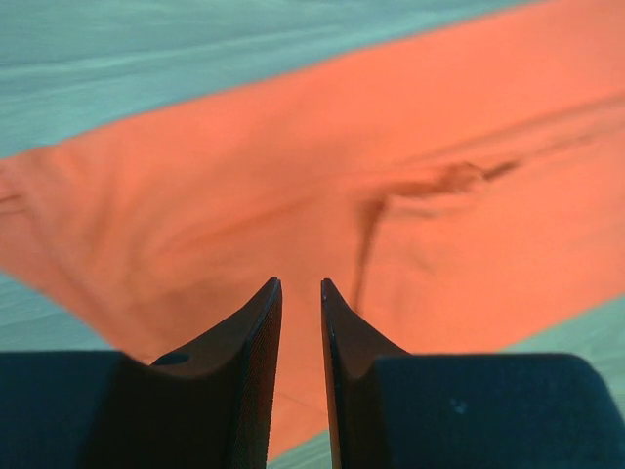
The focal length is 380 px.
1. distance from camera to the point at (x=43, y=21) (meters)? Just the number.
0.177
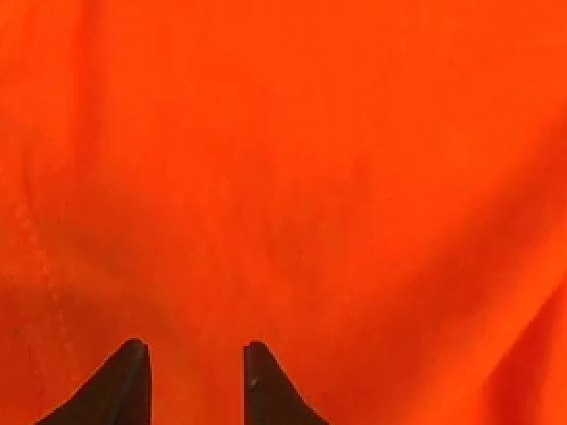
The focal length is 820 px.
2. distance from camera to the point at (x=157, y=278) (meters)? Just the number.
0.194
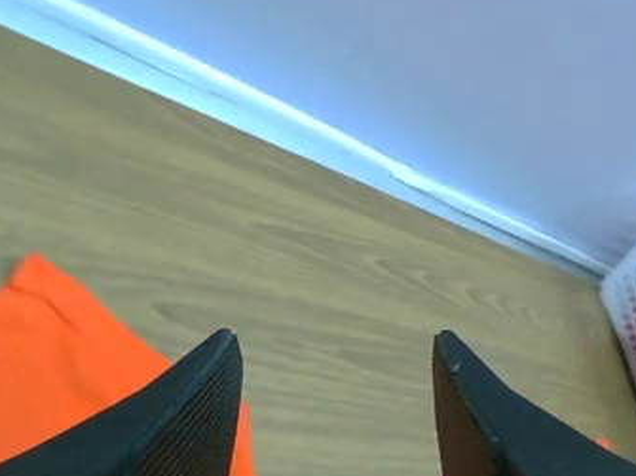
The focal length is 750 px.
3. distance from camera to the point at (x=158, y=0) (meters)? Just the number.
0.432
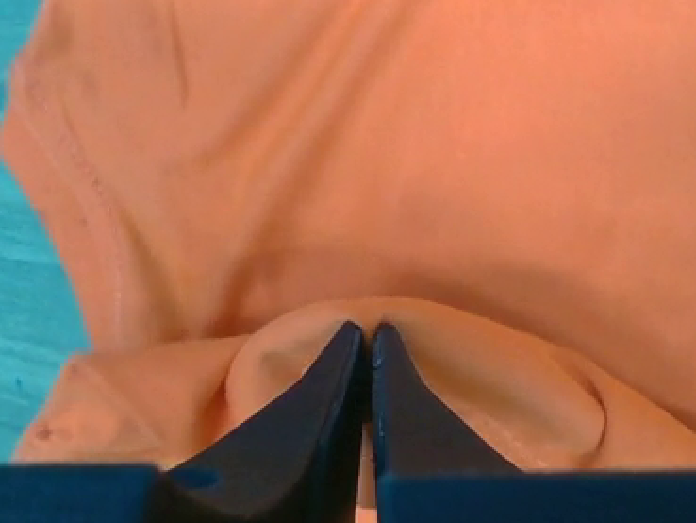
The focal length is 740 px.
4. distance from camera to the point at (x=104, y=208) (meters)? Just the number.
0.262
